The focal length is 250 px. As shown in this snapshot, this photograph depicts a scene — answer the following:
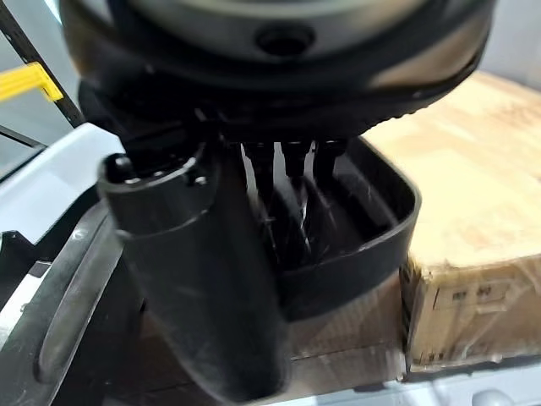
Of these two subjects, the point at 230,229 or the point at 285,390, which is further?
the point at 285,390

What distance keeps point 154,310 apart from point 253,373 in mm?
39

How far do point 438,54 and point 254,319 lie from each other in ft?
0.252

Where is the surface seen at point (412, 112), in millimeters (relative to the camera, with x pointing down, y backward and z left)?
(-24, -63, -35)

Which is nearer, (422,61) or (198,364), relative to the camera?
(422,61)

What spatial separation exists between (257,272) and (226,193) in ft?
0.082

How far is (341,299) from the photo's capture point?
10.4 cm

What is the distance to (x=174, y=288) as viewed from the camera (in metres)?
0.067

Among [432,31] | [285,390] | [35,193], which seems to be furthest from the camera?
[35,193]

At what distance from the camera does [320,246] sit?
0.103 metres

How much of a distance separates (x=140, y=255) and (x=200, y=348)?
3.6 centimetres

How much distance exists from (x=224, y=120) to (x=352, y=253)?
0.060 metres

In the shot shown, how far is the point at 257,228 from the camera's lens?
7.3 centimetres

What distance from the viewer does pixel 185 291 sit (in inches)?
2.66

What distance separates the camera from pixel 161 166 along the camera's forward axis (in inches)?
2.46

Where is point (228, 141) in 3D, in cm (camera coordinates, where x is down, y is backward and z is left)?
(-1.8, -6.6, 1.1)

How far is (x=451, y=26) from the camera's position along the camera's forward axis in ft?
0.142

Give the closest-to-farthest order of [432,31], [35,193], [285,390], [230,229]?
[432,31] → [230,229] → [285,390] → [35,193]

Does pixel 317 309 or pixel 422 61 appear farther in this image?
pixel 317 309

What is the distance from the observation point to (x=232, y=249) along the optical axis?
0.215 ft

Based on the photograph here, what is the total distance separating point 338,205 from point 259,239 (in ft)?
0.186

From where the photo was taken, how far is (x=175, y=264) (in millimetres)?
64

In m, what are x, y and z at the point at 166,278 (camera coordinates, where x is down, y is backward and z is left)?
(0.018, -0.066, 0.027)
